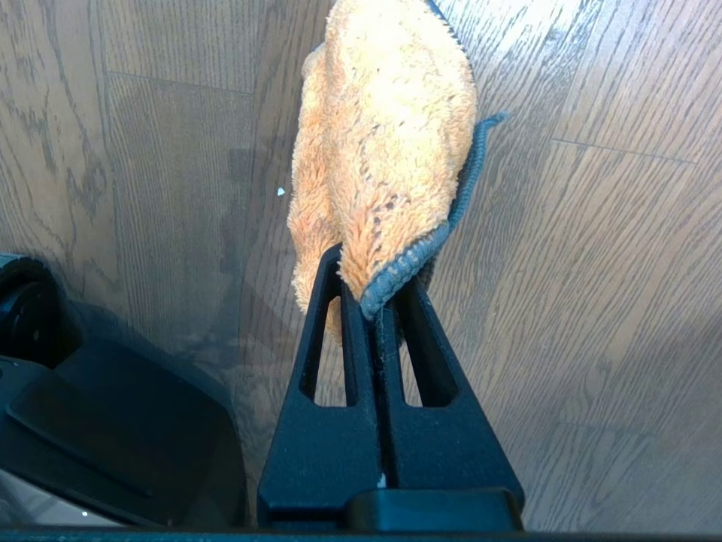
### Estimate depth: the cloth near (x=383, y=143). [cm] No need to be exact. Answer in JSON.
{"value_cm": 15}

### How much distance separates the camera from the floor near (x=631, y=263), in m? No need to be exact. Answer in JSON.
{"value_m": 0.48}

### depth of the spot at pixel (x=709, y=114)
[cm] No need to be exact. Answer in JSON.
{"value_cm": 42}

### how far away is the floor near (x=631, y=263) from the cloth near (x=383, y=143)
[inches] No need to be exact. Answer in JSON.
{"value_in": 16}

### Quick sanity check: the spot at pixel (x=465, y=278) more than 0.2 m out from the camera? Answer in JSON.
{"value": true}

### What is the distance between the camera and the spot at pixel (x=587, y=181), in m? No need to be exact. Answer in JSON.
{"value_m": 0.44}

